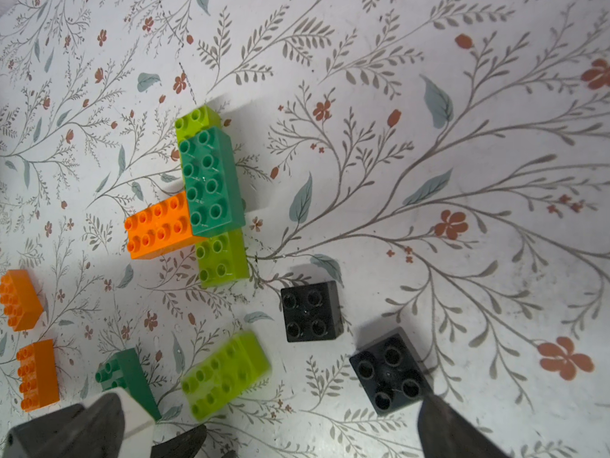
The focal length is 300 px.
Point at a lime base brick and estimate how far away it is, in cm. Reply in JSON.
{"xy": [234, 366], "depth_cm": 20.9}
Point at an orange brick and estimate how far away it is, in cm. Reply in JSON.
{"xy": [159, 227], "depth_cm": 22.3}
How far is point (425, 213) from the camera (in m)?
0.18
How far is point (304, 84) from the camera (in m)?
0.22
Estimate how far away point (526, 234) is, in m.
0.16
